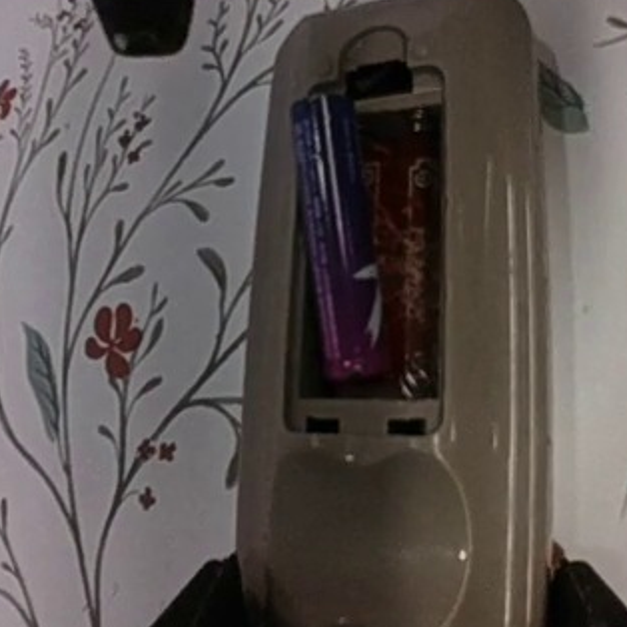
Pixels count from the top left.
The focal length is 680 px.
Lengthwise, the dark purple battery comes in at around 4.3 cm.
